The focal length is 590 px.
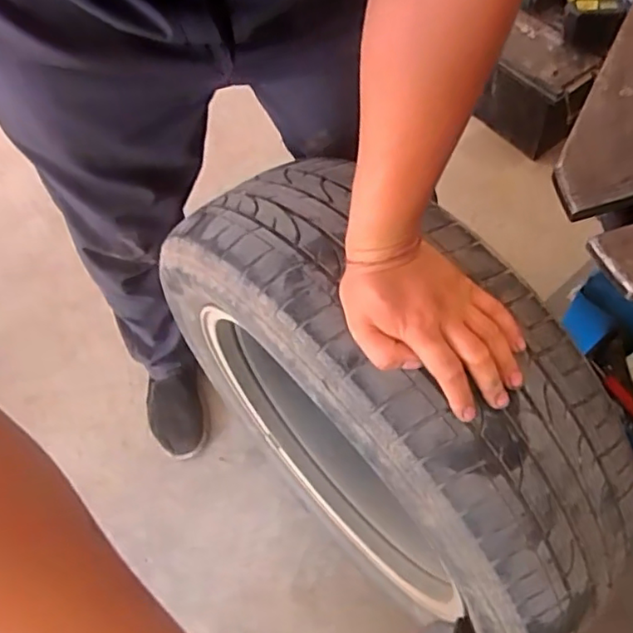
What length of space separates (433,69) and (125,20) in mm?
327

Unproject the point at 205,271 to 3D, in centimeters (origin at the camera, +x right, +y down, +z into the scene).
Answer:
(-10.1, -4.1, 57.5)

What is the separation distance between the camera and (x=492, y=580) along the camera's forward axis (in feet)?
1.497

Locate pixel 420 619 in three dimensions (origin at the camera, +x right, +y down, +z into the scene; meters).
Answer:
(0.146, 0.422, 0.797)

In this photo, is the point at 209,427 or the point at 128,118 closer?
the point at 128,118

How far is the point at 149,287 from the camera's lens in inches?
37.77

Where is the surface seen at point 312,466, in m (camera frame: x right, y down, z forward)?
(-0.003, 0.240, 0.940)

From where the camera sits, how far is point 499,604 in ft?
1.532

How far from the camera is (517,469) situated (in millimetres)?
451

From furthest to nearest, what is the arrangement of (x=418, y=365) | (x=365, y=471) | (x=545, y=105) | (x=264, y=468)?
(x=545, y=105)
(x=264, y=468)
(x=365, y=471)
(x=418, y=365)

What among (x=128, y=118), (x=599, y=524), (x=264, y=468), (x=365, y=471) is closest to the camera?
(x=599, y=524)

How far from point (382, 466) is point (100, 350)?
0.933m

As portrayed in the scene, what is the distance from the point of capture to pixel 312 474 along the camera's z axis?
94.2 cm

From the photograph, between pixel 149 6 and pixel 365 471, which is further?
pixel 365 471

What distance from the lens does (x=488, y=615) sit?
487 millimetres

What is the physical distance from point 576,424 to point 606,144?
0.235 m

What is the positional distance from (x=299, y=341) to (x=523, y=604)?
0.940ft

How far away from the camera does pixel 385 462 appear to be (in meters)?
0.461

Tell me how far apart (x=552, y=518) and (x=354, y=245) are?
0.276 m

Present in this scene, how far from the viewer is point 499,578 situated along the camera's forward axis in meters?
0.454

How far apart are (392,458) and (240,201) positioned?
30.3 cm

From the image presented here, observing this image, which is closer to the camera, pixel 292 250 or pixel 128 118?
pixel 292 250

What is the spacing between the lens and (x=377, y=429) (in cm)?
45.3
